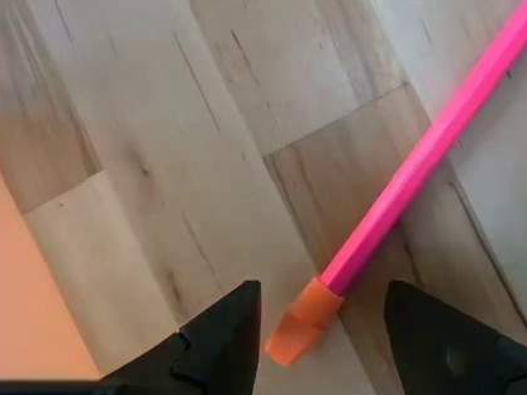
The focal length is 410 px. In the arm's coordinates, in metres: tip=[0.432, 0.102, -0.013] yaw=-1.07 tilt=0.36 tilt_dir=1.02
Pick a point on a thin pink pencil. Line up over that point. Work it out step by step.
Thin pink pencil: at (425, 158)
Where the gripper would land: (331, 301)
Error right in the picture ~ 0.023 m
Error up in the picture ~ 0.036 m
Picture right, in the arm's axes = (cos(yaw), sin(yaw)) = (cos(-1.07), sin(-1.07)) = (0.480, -0.877)
Picture up, in the arm's axes = (-sin(yaw), cos(yaw)) = (0.877, 0.480)
Move = error right * picture right + error up * picture up = 0.023 * (0.480, -0.877) + 0.036 * (0.877, 0.480) = (0.043, -0.003) m
New position = tip + move = (0.432, 0.102) + (0.043, -0.003) = (0.475, 0.099) m
Length of the move = sqrt(0.043**2 + (-0.003)**2) = 0.043 m
Lined up before moving (within 0.02 m)? 0.043 >= 0.02, so no
